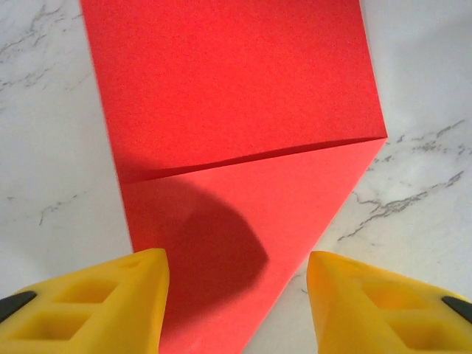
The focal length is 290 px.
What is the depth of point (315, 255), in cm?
8.6
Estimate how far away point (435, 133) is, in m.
0.10
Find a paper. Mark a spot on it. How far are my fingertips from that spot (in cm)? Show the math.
Where the fingertips would meet: pixel (237, 265), depth ≈ 9.5 cm
Paper: pixel (228, 110), depth ≈ 11.7 cm
Forward = object depth - fingertip depth = 11.7 - 9.5 = 2.2 cm
Right of the fingertips ≈ -0.3 cm
Down from the fingertips ≈ -5.6 cm
Distance = √(forward² + right² + down²) = √(2.2² + (-0.3)² + (-5.6)²) = 6.0 cm
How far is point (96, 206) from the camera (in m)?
0.13
